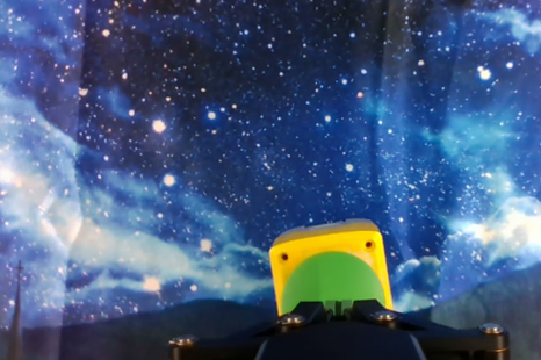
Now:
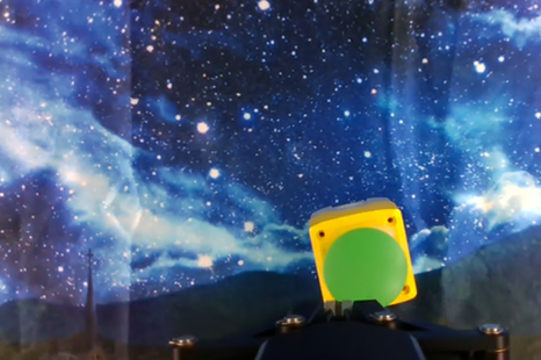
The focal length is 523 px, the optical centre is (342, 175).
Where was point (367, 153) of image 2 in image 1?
[349, 166]
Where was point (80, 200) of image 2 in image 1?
[13, 203]
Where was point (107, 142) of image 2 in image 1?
[49, 137]
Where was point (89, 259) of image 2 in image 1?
[19, 273]
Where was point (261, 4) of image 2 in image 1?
out of view
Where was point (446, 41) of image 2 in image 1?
[446, 41]
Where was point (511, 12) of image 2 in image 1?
[523, 12]
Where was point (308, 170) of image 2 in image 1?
[279, 182]
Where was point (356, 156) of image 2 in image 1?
[337, 169]
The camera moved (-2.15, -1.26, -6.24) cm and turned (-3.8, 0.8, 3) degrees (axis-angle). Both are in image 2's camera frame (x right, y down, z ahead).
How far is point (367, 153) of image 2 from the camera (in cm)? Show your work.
In image 1: (349, 166)
Lens distortion: small
With the camera's turn undone = (349, 166) rotated by (3.8, -0.8, -3) degrees = (340, 131)
Shift in x = 340 - 367 = -27 px
Pixels from centre = 340 - 342 = -2 px
Depth = (focal length · move right - pixels from centre · move ahead) / shift = (523 · (-2.15) - (-2) · (-6.24)) / (-27) = (-1124.45 - 12.48) / (-27) = -1136.93 / (-27) = 42.1 cm
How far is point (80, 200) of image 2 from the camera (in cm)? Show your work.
In image 1: (13, 203)
Lens distortion: small
With the camera's turn undone = (13, 203) rotated by (3.8, -0.8, -3) degrees = (5, 186)
Shift in x = 5 - 80 = -75 px
Pixels from centre = 5 - 342 = -337 px
Depth = (focal length · move right - pixels from centre · move ahead) / shift = (523 · (-2.15) - (-337) · (-6.24)) / (-75) = (-1124.45 - 2102.88) / (-75) = -3227.33 / (-75) = 43.0 cm
